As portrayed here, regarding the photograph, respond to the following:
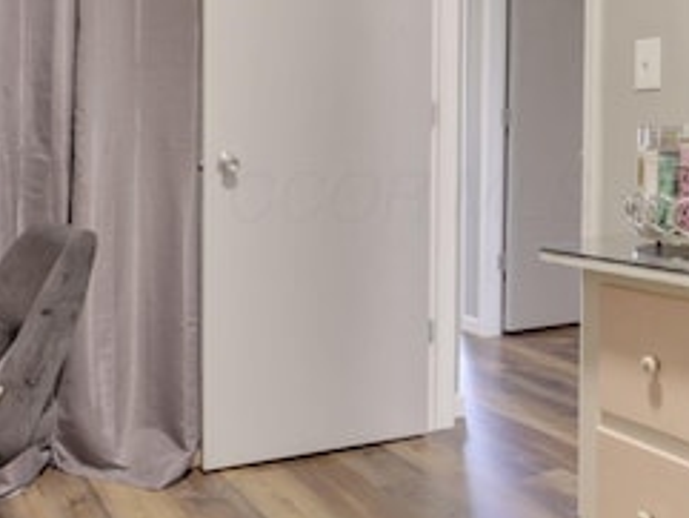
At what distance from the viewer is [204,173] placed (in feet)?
8.95

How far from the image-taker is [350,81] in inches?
114

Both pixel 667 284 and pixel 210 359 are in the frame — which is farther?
pixel 210 359

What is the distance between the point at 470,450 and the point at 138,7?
188cm

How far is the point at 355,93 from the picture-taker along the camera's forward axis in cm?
291

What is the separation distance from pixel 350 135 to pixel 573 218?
95.2 inches

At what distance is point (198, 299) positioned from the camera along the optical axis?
9.36ft

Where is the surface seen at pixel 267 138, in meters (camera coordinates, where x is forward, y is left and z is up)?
(2.80, 0.25, 0.41)

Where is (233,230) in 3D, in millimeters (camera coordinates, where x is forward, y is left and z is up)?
(2778, 354, 101)

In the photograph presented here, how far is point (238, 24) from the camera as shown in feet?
8.88

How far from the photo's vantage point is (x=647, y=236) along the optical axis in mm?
1747

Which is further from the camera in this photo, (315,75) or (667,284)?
(315,75)

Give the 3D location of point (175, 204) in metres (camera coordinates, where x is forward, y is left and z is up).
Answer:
(2.81, 0.55, 0.19)

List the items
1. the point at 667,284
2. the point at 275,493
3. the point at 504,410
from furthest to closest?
1. the point at 504,410
2. the point at 275,493
3. the point at 667,284

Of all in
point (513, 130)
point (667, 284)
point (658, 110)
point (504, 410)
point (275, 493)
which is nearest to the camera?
point (667, 284)

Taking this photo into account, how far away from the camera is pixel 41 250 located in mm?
2161

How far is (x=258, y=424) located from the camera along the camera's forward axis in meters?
2.88

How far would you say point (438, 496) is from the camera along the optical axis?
2.61 m

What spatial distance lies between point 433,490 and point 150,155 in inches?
54.9

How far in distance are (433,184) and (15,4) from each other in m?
1.51

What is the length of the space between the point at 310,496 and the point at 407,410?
1.98 ft

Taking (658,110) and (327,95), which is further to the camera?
(327,95)

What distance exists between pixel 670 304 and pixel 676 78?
0.81 m
